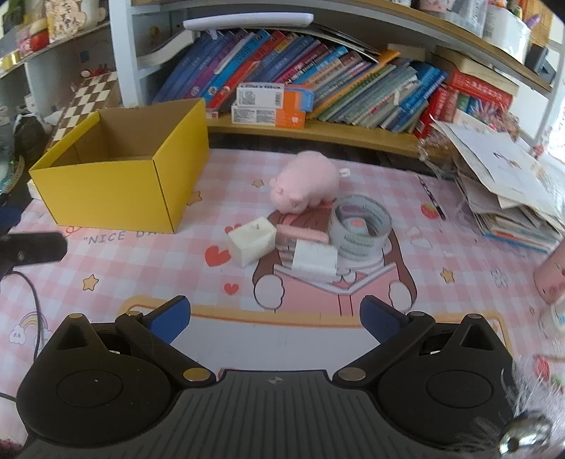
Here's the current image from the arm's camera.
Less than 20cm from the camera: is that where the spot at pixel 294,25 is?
no

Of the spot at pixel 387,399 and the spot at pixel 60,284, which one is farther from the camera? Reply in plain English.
Farther: the spot at pixel 60,284

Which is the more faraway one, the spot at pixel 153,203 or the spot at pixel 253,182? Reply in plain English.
Looks like the spot at pixel 253,182.

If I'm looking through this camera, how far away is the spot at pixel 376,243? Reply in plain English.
Around 31cm.

